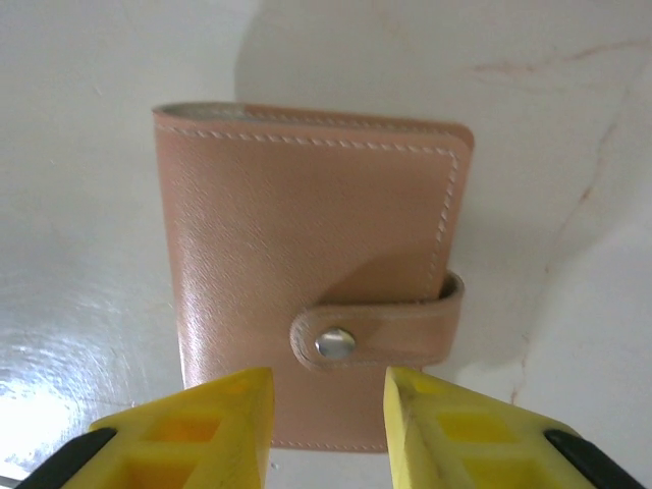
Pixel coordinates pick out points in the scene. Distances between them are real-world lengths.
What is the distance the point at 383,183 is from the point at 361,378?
0.182 feet

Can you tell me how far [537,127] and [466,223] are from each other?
0.029m

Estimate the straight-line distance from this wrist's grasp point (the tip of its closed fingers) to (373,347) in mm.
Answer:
16

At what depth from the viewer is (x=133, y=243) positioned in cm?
12.8

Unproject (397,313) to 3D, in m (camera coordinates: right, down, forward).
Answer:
(0.018, 0.017, 0.100)

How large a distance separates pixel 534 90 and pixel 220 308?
0.094 metres

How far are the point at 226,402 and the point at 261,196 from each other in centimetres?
4.4

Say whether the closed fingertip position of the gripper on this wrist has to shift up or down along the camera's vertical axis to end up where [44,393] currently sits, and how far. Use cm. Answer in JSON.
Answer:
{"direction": "down", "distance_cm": 3.0}

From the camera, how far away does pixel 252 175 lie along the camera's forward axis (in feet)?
0.293

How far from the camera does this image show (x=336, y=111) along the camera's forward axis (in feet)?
0.334

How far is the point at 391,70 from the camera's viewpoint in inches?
3.78

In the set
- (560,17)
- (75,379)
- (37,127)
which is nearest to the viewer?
(560,17)

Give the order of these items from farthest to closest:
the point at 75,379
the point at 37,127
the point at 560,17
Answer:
the point at 75,379, the point at 37,127, the point at 560,17

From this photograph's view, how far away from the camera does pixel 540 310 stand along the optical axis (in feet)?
0.390

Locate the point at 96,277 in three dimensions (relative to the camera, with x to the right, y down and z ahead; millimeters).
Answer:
(-78, 11, 136)

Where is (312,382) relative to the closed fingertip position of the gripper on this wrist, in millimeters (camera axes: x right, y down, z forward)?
(-5, 5, 18)

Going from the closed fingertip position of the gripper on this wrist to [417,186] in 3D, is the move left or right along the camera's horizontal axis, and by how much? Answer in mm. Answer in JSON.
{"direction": "right", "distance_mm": 19}

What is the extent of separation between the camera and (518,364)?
129 mm

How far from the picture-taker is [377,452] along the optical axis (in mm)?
126

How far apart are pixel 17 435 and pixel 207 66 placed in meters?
0.193

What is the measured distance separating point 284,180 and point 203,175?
18 mm

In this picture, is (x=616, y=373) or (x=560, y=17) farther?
(x=616, y=373)

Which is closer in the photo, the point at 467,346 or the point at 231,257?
the point at 231,257

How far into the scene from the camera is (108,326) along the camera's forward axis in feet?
0.477

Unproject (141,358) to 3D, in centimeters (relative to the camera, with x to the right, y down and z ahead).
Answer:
(-6.9, 4.3, 15.0)

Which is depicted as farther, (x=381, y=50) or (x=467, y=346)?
(x=467, y=346)

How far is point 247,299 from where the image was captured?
0.102 meters
